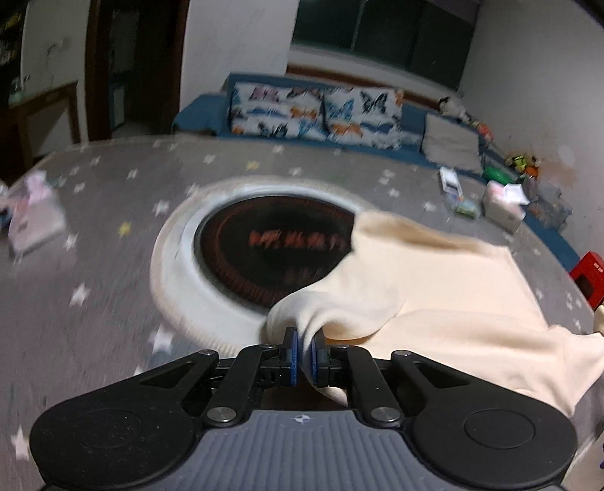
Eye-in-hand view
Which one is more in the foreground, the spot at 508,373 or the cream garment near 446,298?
spot at 508,373
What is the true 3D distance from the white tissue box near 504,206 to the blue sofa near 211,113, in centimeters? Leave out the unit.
134.8
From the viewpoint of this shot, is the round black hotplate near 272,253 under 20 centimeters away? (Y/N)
N
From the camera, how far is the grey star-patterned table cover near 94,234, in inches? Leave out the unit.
10.7
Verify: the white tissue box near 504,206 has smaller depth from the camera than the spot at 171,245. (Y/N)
N
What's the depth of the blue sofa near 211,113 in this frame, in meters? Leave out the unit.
1.236
